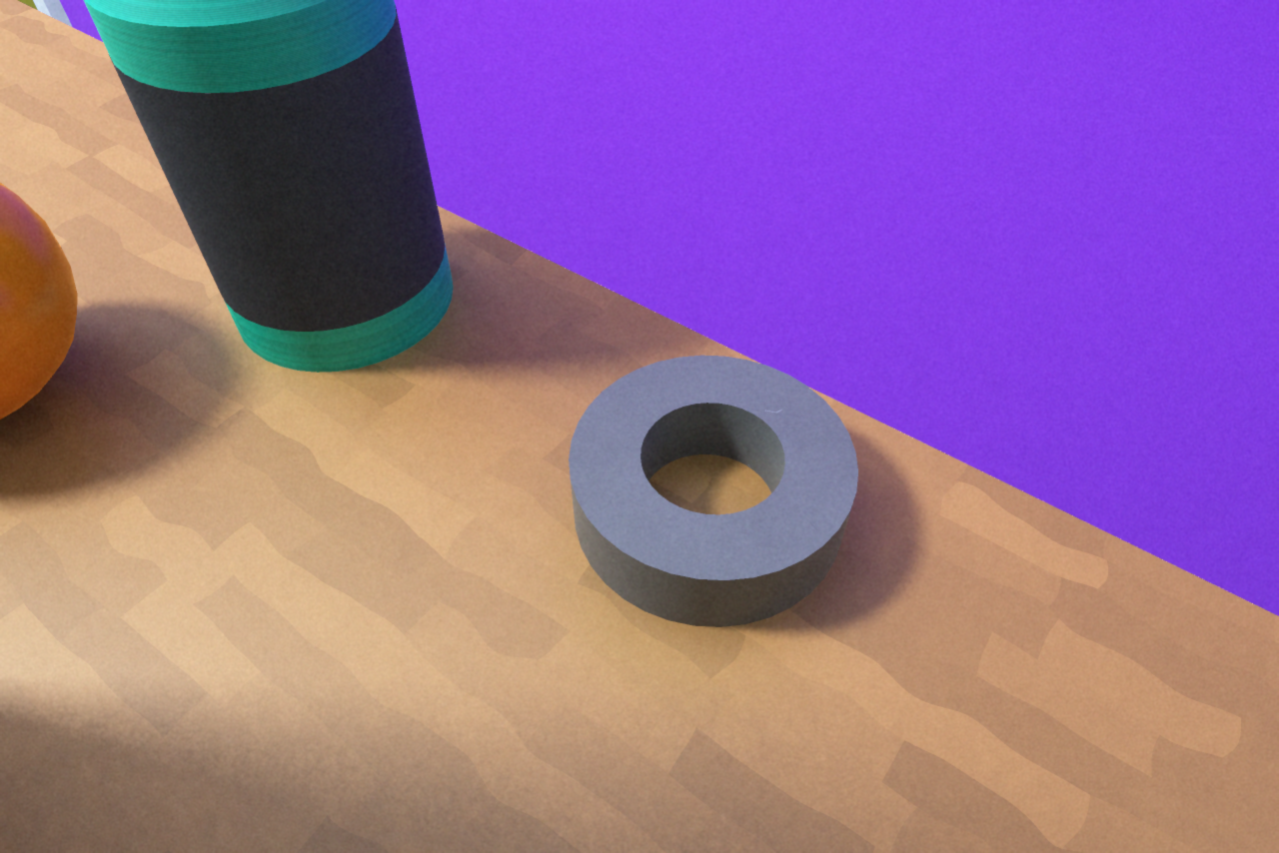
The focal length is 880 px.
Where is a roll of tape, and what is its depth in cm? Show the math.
Position in the image: (702, 549)
Edge pixels: (572, 491), (855, 491)
Span in pixels = 855 - 572 = 283 px
Real span ≈ 6.1 cm
Distance = focal length × real span / span in pixels = 880 × 6.1 / 283 = 19.0 cm
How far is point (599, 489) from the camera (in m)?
0.189
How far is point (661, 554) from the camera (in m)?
0.178
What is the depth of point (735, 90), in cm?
51.8
